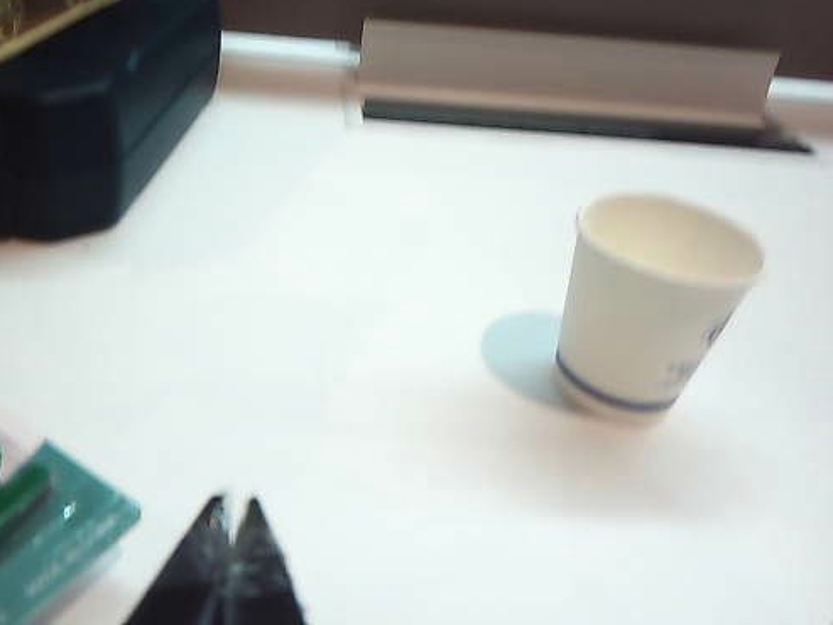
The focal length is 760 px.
forward distance from the jaw tips along the tool axis to the paper cup at <624, 325> (centimeters): 19
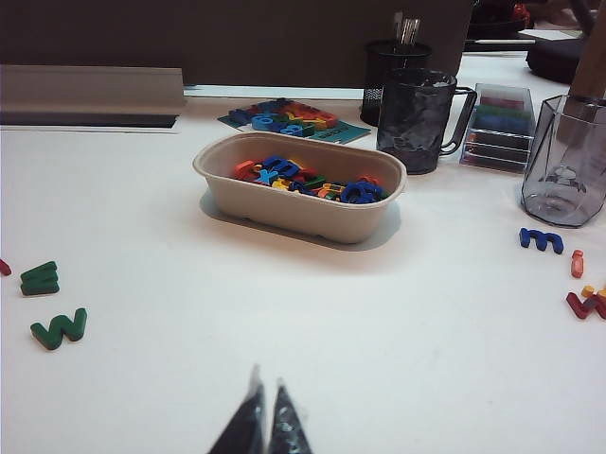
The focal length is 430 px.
forward distance from the jaw tips along the tool axis to the beige tray at <344, 222> (centimeters): 23
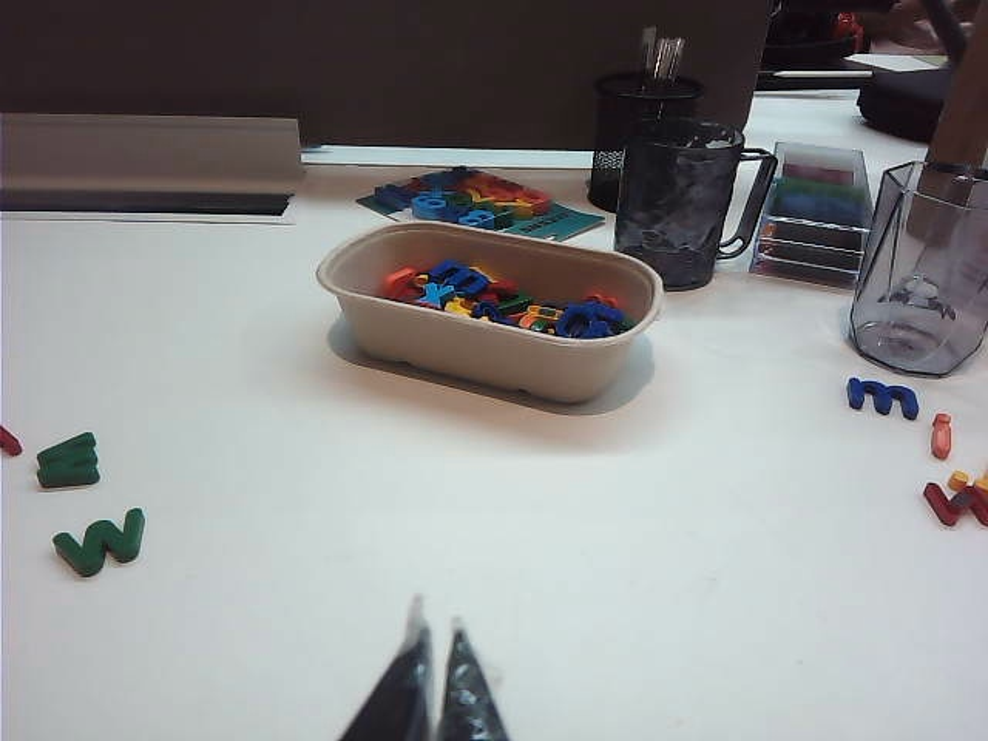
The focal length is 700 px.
forward distance from the jaw tips along the tool axis to the cup at <681, 161> (centimeters): 38
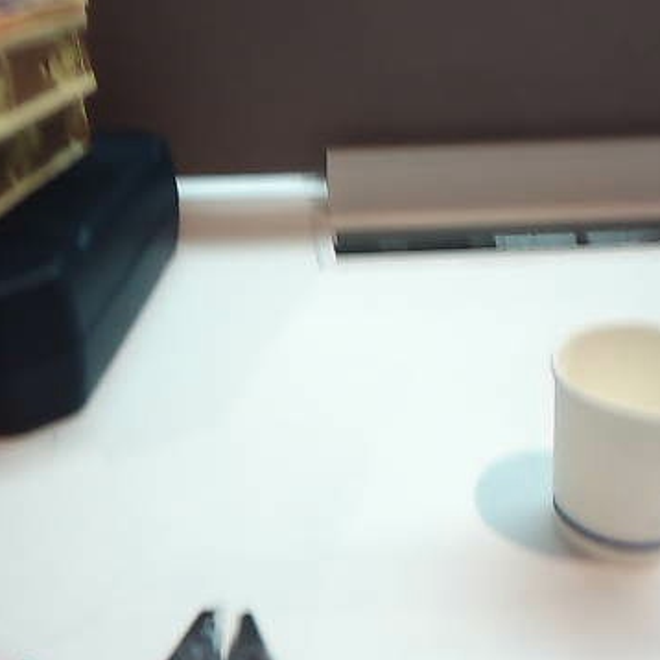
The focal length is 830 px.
forward distance from the jaw tips along the tool axis to the cup at <648, 393> (centimeters): 24
